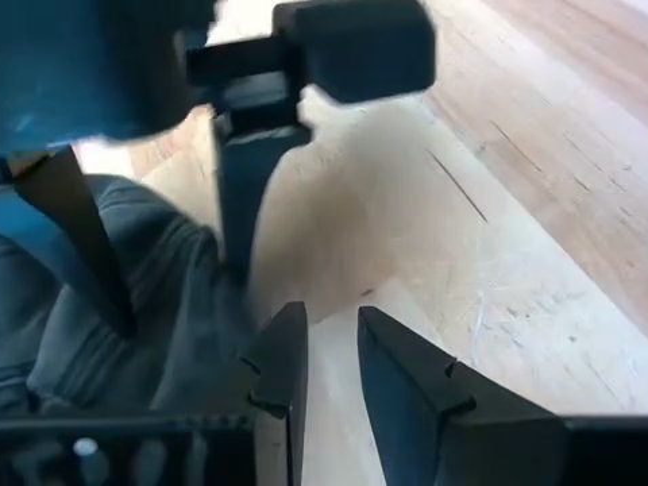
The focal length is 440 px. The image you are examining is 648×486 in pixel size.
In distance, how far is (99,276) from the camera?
0.15m

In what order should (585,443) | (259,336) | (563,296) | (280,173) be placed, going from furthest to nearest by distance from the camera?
(280,173) → (563,296) → (259,336) → (585,443)

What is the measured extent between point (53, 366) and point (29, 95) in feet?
0.44

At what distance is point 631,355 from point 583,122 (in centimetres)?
7.6

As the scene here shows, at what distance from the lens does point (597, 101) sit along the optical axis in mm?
151

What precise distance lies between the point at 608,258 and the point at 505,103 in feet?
0.22

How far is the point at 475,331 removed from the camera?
140mm

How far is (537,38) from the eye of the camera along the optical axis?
168 mm

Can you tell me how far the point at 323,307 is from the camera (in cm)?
16.2

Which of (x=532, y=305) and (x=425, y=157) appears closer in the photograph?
(x=532, y=305)

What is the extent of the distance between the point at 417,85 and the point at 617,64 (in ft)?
0.26

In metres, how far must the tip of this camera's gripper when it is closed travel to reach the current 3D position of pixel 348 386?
0.05

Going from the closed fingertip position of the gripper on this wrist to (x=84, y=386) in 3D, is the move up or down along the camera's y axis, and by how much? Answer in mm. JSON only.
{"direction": "down", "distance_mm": 35}

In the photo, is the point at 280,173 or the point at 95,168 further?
the point at 95,168

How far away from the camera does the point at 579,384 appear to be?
125mm

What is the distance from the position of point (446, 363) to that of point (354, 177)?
0.367ft

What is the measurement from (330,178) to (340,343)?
6.7cm

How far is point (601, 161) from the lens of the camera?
144mm

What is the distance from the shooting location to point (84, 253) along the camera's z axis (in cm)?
14.1

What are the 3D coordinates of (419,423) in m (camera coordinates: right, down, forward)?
(0.015, 0.028, 0.068)

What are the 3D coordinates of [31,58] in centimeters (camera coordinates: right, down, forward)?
(-4.4, -2.7, 6.2)

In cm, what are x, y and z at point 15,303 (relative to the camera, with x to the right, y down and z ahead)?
(-13.3, 2.6, 17.9)

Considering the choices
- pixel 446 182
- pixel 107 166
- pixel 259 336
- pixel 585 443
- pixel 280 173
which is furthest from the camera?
pixel 107 166

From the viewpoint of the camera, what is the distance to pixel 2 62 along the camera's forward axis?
0.202 ft

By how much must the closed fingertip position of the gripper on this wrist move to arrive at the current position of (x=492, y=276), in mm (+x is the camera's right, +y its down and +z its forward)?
(51, -9, 34)

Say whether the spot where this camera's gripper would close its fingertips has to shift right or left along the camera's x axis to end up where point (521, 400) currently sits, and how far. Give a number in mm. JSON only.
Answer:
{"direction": "right", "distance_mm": 25}

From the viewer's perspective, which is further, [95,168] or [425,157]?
[95,168]
